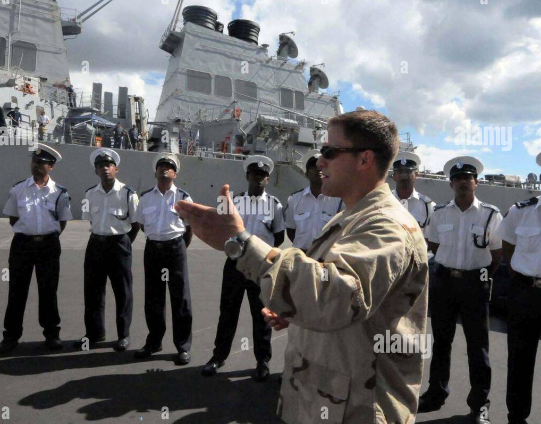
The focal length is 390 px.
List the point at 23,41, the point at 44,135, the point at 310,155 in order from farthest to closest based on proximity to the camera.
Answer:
the point at 23,41
the point at 44,135
the point at 310,155

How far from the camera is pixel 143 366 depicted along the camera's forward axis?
11.2ft

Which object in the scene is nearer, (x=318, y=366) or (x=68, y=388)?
(x=318, y=366)

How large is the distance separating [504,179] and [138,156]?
2063 centimetres

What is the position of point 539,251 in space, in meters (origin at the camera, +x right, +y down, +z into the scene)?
(1.80, 0.27, 2.72)

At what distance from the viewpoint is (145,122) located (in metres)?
16.8

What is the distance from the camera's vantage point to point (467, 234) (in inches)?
126

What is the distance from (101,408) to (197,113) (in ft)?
58.3

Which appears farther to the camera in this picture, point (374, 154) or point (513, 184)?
point (513, 184)

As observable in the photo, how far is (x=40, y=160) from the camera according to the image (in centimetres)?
394

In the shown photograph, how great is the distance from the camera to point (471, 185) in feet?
10.9

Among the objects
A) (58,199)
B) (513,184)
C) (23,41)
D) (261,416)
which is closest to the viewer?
(261,416)

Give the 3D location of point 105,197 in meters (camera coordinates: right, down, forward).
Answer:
(-1.78, -0.16, 4.08)

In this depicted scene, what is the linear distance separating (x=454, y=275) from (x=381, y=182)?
7.29 feet

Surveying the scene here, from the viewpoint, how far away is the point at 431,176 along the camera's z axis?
69.3 feet

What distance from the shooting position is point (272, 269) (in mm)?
967

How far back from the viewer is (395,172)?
14.0 ft

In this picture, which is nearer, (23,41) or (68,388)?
(68,388)

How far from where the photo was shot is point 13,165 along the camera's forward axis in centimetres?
1306

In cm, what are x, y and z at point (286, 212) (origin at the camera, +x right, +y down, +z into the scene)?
(17, 0, 419)

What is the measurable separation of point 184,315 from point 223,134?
14.8 m

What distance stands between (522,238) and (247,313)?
3.44 metres

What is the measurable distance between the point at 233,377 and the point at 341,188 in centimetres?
264
